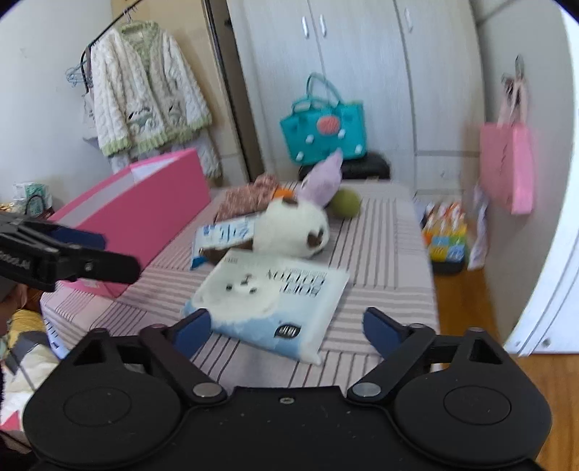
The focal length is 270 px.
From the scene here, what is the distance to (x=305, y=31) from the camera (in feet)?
2.757

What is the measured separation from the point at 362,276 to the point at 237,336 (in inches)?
5.34

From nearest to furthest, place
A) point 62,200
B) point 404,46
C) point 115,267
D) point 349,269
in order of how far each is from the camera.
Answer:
point 115,267 < point 349,269 < point 404,46 < point 62,200

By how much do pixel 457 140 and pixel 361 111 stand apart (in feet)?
1.526

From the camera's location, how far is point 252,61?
970 mm

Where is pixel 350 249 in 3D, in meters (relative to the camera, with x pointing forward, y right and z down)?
(0.307, 0.074, -0.003)

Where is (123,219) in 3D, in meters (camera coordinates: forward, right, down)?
(0.311, -0.216, -0.043)

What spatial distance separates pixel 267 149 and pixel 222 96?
1.281 ft

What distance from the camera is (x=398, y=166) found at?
1.096m

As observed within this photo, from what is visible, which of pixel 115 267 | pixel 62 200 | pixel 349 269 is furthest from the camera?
pixel 62 200

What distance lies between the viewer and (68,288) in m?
0.344

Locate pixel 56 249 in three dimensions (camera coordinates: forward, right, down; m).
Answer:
(0.101, -0.116, -0.001)

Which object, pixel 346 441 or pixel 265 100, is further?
pixel 265 100

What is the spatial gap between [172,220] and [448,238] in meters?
1.141

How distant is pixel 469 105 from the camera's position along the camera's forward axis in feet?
2.704

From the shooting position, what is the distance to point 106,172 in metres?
1.391

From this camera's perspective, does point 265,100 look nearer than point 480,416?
No

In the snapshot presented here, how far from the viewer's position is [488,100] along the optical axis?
76.0cm

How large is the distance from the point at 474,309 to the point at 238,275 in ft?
3.585

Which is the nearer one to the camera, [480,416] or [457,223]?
[480,416]

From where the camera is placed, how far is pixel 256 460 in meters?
0.037

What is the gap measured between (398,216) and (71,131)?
173.8 centimetres

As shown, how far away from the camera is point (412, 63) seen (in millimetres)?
810
